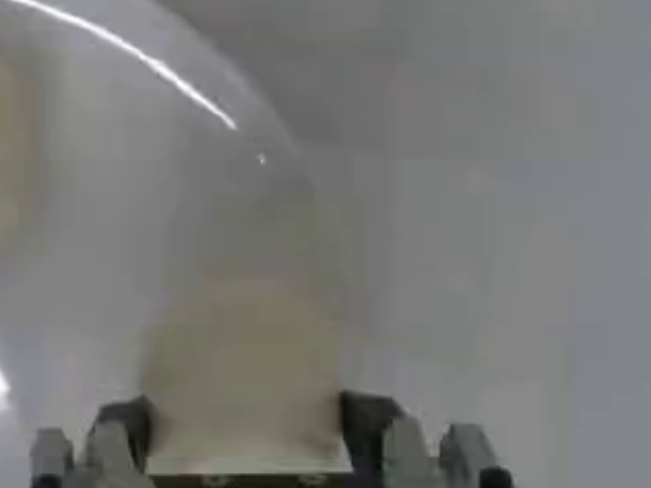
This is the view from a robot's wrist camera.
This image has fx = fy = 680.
The distance between the lens and the surface at (9, 108) is 209 mm.
The distance from the camera to the surface at (91, 398) is 228 mm.
Of the pair the surface at (346, 141) and the surface at (614, 9), the one farther out is the surface at (614, 9).
Straight-line distance, the surface at (474, 348) to the surface at (191, 108): 158 mm.
The z-distance from the camera to the surface at (234, 385) is 185 mm.
Along the camera's viewing axis, the surface at (474, 348) is 297 mm out.
The surface at (234, 385) and the surface at (346, 141) sit about 122 mm from each other.
